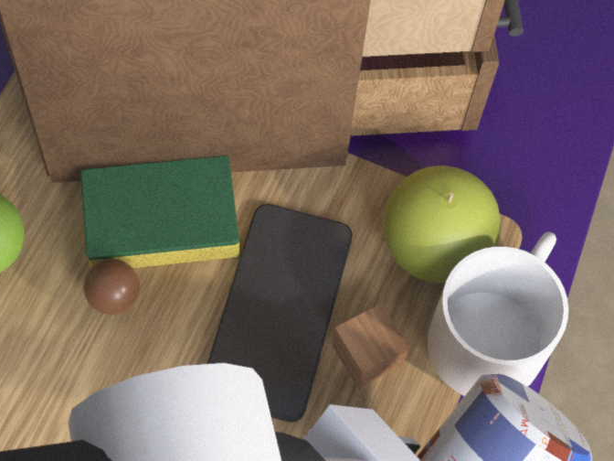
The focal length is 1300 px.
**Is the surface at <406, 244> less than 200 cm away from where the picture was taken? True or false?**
true

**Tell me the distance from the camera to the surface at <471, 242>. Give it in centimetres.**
roughly 89.7 cm

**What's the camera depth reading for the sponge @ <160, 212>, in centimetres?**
roughly 93.8 cm

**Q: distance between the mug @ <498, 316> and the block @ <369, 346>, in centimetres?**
roughly 10.9 cm

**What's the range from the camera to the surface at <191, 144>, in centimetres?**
roughly 94.0 cm

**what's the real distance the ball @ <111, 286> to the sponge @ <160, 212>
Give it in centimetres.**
roughly 6.9 cm

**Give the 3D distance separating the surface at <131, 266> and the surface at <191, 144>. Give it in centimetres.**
roughly 9.9 cm

